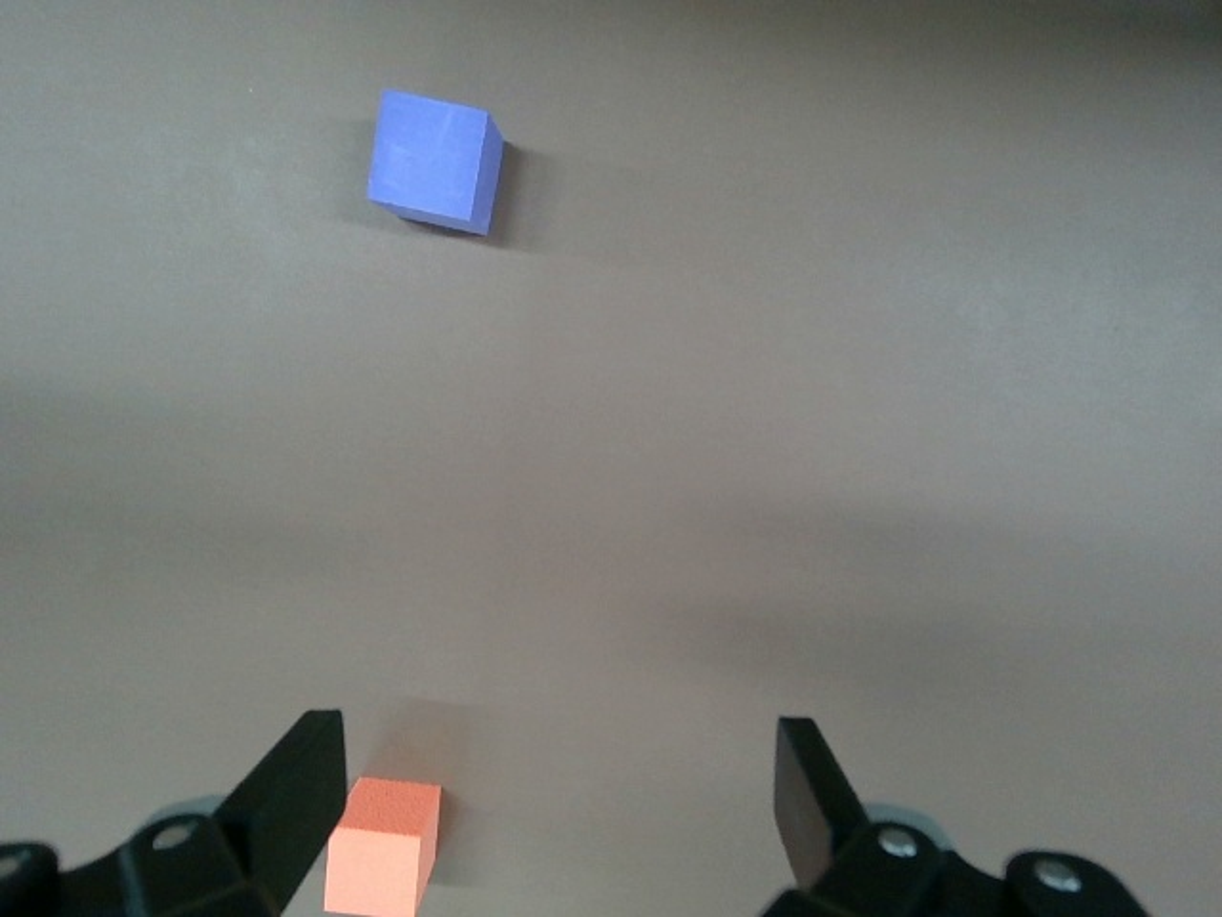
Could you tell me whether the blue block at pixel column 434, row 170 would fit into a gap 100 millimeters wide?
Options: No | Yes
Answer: Yes
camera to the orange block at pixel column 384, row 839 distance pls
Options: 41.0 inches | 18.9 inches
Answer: 18.9 inches
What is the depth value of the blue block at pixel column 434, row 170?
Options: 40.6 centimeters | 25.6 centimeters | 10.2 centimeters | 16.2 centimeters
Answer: 40.6 centimeters
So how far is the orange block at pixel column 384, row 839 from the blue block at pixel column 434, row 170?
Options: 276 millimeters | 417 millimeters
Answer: 417 millimeters
